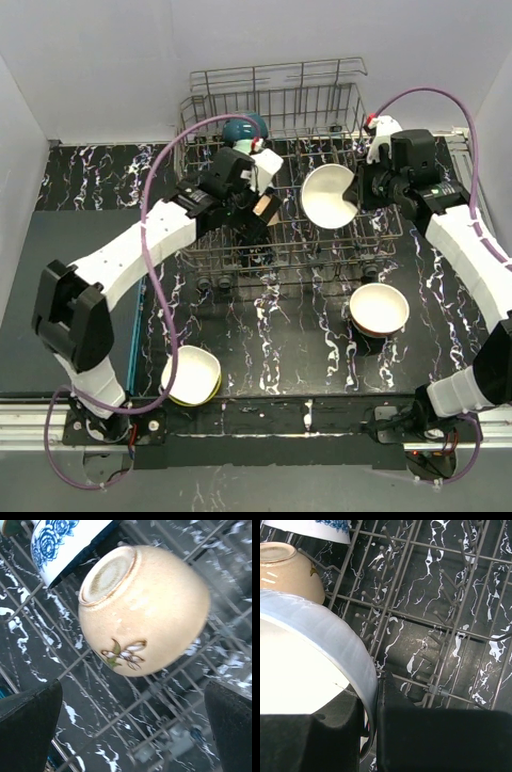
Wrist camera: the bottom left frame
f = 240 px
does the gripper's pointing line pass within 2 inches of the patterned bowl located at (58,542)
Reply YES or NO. NO
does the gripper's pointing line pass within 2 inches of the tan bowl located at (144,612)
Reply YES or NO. YES
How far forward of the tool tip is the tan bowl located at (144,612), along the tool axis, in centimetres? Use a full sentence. The gripper's remaining advance to be level with the tan bowl located at (144,612) is 4.9 centimetres.
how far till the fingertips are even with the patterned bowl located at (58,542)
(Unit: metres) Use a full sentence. Along where the gripper points, the separation between its tips and the patterned bowl located at (58,542) is 0.115 metres.
